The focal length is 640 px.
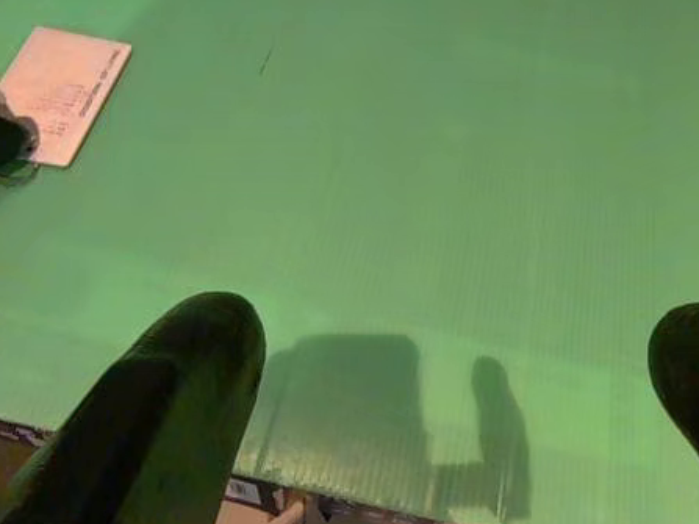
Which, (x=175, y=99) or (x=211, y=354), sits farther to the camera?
(x=175, y=99)

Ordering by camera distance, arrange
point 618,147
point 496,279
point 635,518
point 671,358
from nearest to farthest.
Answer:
point 671,358 < point 635,518 < point 496,279 < point 618,147

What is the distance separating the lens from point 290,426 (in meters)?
0.238

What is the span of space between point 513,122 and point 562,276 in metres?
0.089

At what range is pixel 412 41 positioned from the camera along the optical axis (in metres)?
0.342

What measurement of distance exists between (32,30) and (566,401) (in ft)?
1.044

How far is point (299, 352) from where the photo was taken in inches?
9.94

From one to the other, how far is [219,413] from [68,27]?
1.051 feet

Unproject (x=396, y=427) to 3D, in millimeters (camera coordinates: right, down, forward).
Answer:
(18, 63, 238)

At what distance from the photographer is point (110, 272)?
269 millimetres

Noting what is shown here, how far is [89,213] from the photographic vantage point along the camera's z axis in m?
0.284

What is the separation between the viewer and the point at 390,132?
0.309 meters

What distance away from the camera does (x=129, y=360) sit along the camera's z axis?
0.080 metres

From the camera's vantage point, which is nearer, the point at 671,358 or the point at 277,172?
the point at 671,358

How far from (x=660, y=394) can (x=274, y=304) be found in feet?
0.608

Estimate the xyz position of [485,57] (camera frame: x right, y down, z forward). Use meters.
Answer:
(0.073, -0.111, 0.339)

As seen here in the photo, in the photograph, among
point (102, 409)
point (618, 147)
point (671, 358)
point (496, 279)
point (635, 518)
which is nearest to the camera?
point (102, 409)

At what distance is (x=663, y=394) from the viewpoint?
3.70 inches

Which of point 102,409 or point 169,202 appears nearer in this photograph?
point 102,409

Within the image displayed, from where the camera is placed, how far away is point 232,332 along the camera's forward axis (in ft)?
0.305

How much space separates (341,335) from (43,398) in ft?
0.369

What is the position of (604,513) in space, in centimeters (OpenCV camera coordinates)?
(9.3, 9.3, 22.2)

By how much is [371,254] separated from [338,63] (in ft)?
0.381
